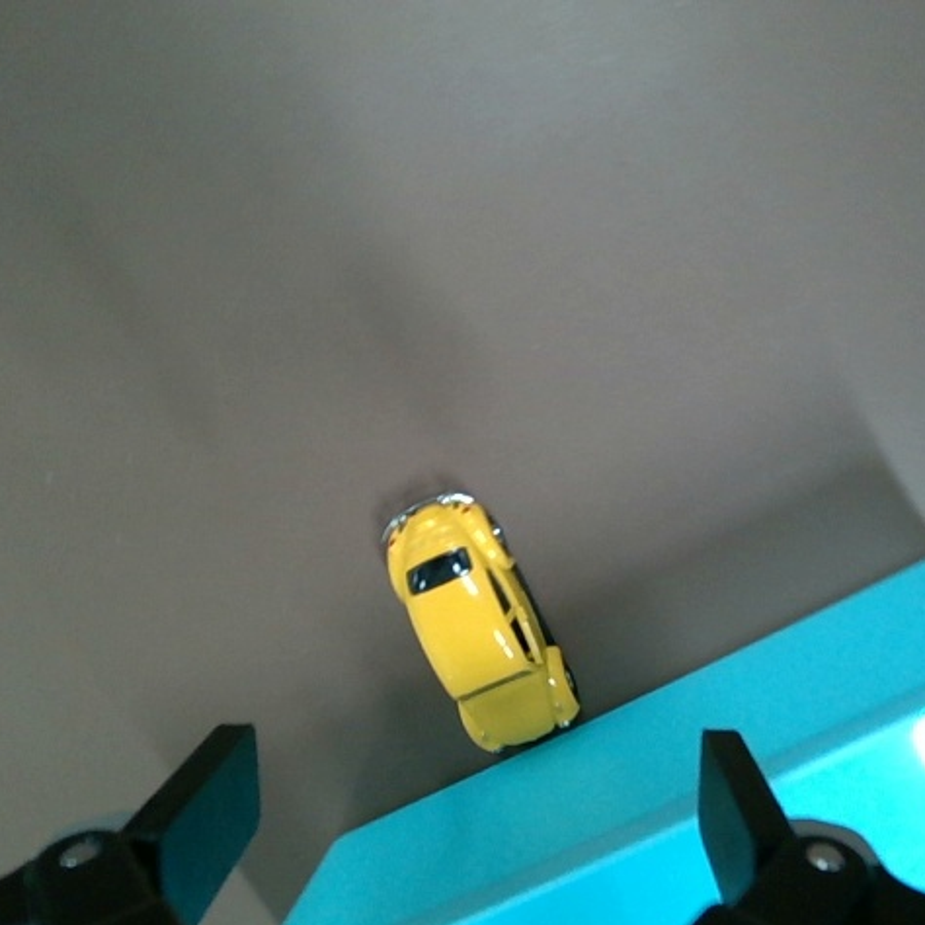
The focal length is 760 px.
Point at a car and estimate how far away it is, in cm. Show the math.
Location: (475, 633)
Edge pixels: (420, 505), (535, 740)
Size in the image = √((535 − 420)² + (740 − 505)²) = 262 px
Physical size ≈ 10.6 cm
Distance from the camera = focal length × physical size ÷ size in the image = 760 × 10.6 ÷ 262 = 30.7 cm
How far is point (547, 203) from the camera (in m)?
0.29
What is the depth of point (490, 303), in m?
0.29
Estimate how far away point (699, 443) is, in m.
0.30
